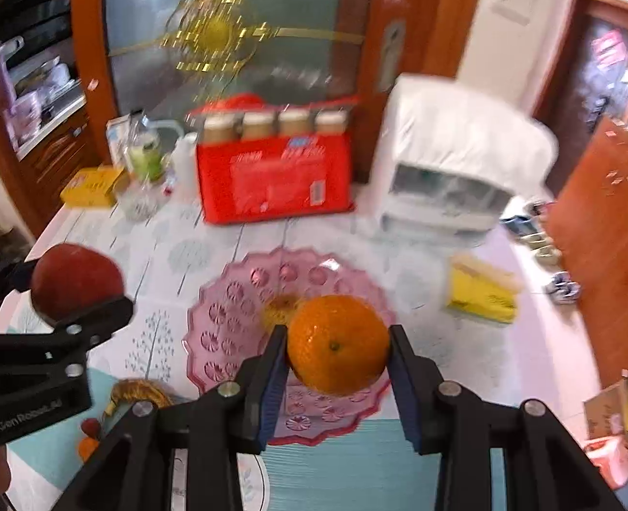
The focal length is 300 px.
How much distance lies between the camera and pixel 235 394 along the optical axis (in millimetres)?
76

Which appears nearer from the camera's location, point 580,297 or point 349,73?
point 349,73

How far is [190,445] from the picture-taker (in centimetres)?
5.6

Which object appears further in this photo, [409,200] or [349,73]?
[349,73]

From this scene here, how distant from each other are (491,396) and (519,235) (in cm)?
188.1

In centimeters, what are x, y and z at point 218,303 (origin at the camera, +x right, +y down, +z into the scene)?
(-13.4, 6.7, 39.3)

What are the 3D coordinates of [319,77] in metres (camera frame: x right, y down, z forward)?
(0.004, -0.373, 0.540)

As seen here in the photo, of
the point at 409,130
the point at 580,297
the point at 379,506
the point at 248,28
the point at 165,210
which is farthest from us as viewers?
the point at 580,297

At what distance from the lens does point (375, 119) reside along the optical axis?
0.561m

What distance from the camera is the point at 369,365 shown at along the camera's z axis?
0.324ft

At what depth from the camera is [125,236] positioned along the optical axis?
1.717 feet

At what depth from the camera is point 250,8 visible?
417 mm

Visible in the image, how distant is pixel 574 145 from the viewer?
5.831 feet

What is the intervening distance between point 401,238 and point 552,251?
1.802 m

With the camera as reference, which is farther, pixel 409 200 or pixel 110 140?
pixel 110 140

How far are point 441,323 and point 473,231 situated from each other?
20.0cm

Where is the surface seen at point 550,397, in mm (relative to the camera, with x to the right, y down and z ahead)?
(407, 251, 347)

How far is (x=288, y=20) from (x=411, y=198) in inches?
16.78

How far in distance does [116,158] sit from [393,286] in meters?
0.737

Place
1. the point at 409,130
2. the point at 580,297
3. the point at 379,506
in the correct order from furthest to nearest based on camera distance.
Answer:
the point at 580,297
the point at 409,130
the point at 379,506

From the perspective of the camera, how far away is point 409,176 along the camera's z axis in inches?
17.39

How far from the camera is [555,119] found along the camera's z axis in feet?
6.526

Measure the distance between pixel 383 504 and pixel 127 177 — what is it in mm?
769
